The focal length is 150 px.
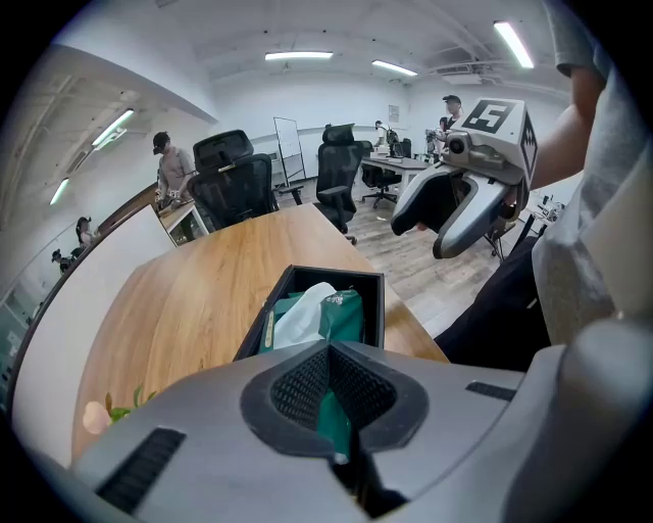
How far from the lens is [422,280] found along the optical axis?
1199mm

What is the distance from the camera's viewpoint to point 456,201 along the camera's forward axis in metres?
0.156

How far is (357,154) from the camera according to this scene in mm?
1036

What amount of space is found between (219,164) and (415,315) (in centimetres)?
156.0

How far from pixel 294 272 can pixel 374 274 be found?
10.6 centimetres

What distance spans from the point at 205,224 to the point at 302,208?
2.045 metres

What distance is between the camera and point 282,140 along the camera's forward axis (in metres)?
2.751

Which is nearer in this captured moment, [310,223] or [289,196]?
[310,223]

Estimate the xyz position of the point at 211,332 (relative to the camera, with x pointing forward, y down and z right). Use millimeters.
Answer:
(244, 138, -225)

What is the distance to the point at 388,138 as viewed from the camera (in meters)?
3.193

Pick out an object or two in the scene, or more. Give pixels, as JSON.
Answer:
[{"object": "white tissue", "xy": [304, 316]}, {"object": "green tissue pack", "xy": [344, 314]}]

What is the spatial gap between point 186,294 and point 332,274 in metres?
0.418

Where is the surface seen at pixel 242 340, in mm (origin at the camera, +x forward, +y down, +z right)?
(231, 137, -147)

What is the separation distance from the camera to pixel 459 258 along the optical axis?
51.74 inches

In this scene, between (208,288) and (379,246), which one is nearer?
(208,288)

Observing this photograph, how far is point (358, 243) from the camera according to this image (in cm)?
169.2

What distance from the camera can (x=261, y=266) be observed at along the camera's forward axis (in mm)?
377

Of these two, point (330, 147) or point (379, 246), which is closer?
point (330, 147)
